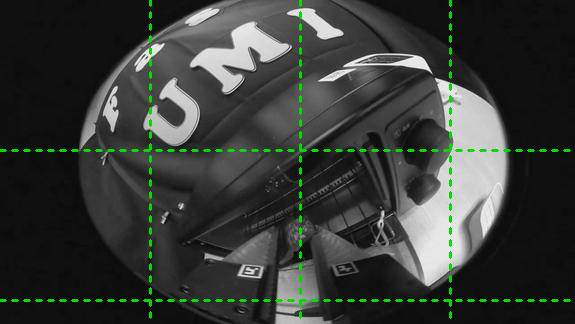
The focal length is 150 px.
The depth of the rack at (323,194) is 9 in.
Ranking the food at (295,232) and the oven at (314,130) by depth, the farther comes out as the food.
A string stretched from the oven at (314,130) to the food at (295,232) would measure 4 in.
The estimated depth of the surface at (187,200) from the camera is 28 in.
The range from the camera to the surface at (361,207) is 7 in.
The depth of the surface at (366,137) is 3 in.
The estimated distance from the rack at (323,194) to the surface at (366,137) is 7 in.
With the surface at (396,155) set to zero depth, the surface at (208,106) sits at 16 in.
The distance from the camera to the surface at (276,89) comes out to 19 in.
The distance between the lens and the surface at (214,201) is 4 in.
